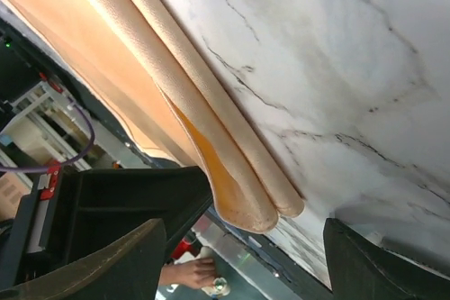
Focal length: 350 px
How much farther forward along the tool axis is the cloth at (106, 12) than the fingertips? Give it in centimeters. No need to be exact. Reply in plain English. The forward distance from the fingertips along the gripper's axis to the cloth at (106, 12) is 3 centimeters.
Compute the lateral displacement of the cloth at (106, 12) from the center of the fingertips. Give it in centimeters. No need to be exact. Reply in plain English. Centering the tool tip on the cloth at (106, 12) calls for a sideways translation of 4 centimeters left.
